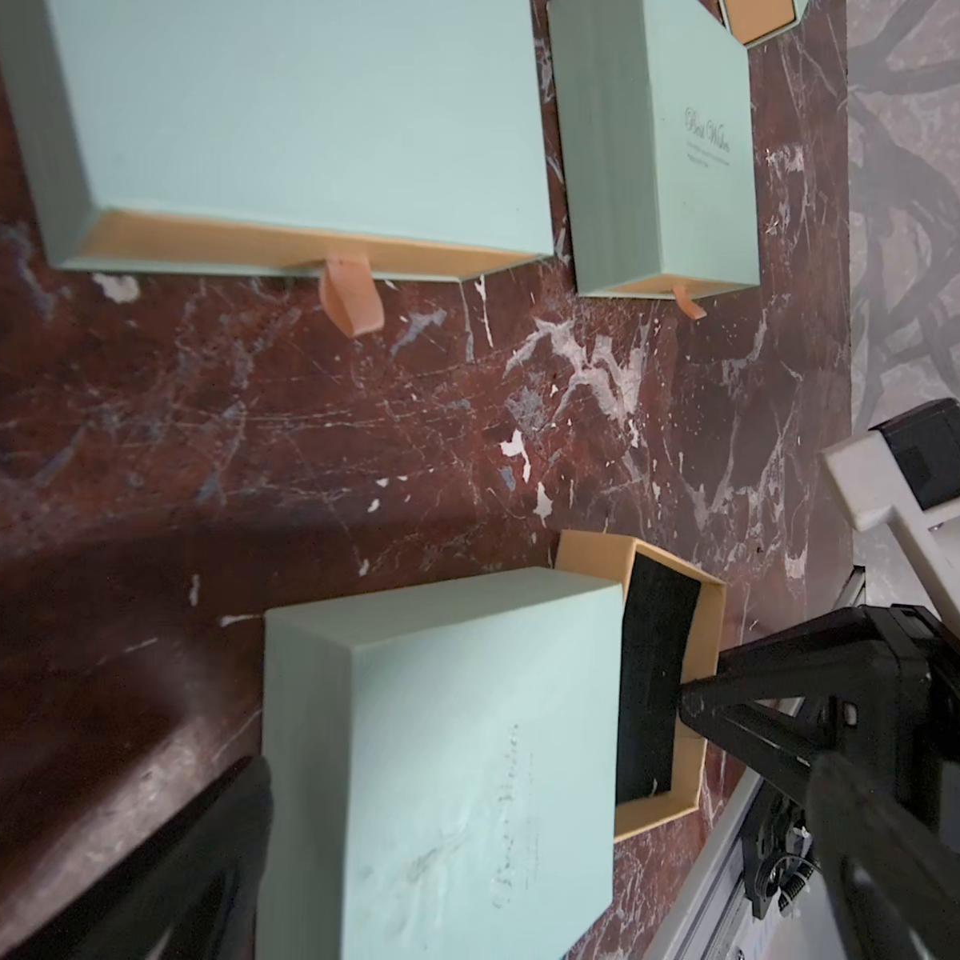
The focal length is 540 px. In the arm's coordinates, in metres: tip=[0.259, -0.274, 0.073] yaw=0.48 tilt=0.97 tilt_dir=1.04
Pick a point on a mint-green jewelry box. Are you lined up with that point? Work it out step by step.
Mint-green jewelry box: pixel (240, 134)
Spot straight below the gripper: (444, 738)
Offset right in the picture ≈ -0.040 m
Offset up in the picture ≈ 0.097 m
Picture right, in the arm's axes = (cos(yaw), sin(yaw)) = (cos(0.48), sin(0.48)) = (0.887, 0.462)
Picture up, in the arm's axes = (-sin(yaw), cos(yaw)) = (-0.462, 0.887)
Move = offset right · picture right + offset up · picture up = -0.040 · (0.887, 0.462) + 0.097 · (-0.462, 0.887) = (-0.080, 0.068) m
New position = tip + move = (0.259, -0.274) + (-0.080, 0.068) = (0.179, -0.206) m
Distance to move = √((-0.080)² + 0.068²) = 0.105 m
Lined up (within 0.02 m)? 0.105 ≥ 0.02, so no
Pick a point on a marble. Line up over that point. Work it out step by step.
Marble: pixel (80, 465)
Spot straight below the gripper: (444, 738)
Offset right in the picture ≈ -0.051 m
Offset up in the picture ≈ 0.053 m
Picture right, in the arm's axes = (cos(yaw), sin(yaw)) = (cos(0.48), sin(0.48)) = (0.887, 0.462)
Picture up, in the arm's axes = (-sin(yaw), cos(yaw)) = (-0.462, 0.887)
Move = offset right · picture right + offset up · picture up = -0.051 · (0.887, 0.462) + 0.053 · (-0.462, 0.887) = (-0.070, 0.023) m
New position = tip + move = (0.259, -0.274) + (-0.070, 0.023) = (0.189, -0.251) m
Distance to move = √((-0.070)² + 0.023²) = 0.074 m
Lined up to begin with (within 0.02 m)? 0.074 ≥ 0.02, so no
